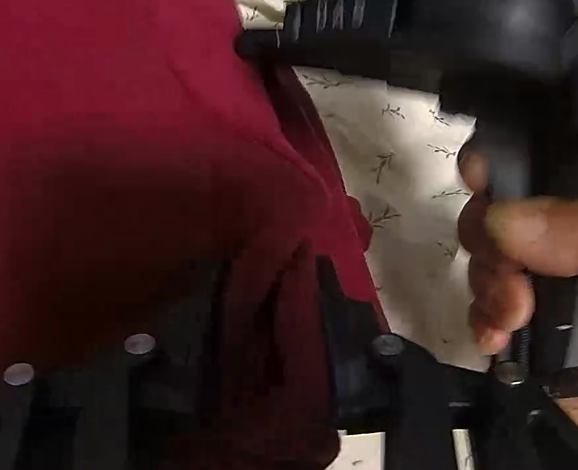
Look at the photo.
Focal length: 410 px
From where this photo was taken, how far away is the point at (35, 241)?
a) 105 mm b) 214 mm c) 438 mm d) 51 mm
a)
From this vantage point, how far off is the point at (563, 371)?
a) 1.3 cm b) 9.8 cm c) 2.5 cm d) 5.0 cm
b)
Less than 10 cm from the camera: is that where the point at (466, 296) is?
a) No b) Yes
a)
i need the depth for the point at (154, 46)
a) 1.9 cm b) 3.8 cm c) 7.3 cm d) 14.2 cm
d)
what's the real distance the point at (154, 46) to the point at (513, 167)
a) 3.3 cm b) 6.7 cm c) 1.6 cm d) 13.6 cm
d)
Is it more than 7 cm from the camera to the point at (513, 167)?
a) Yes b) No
a)
